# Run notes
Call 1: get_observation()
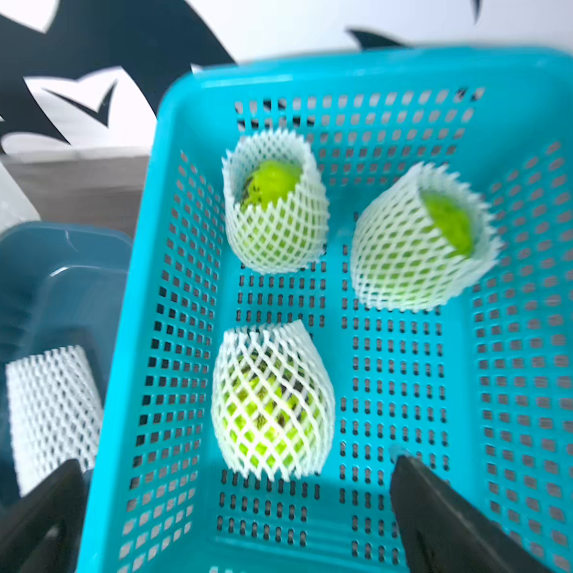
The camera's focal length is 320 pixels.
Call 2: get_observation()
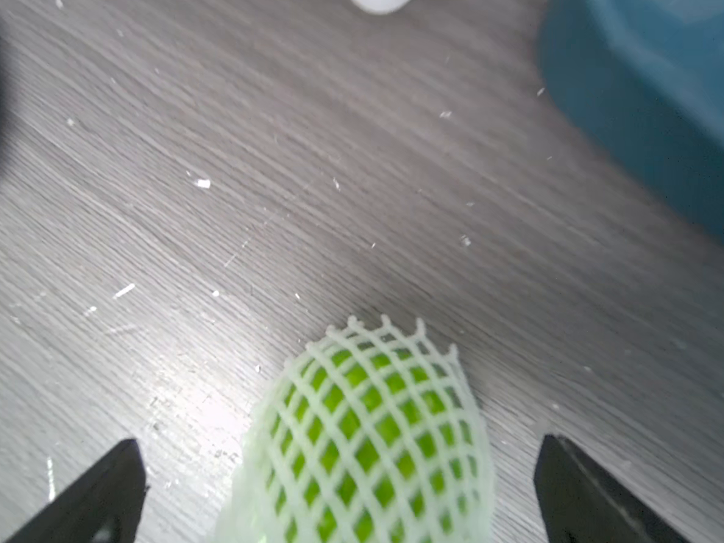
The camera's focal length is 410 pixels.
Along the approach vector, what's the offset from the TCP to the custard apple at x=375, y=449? Around 1.6 cm to go.
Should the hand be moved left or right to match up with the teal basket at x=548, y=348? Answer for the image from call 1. right
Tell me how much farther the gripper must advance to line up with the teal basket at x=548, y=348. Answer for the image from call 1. Around 8.9 cm forward.
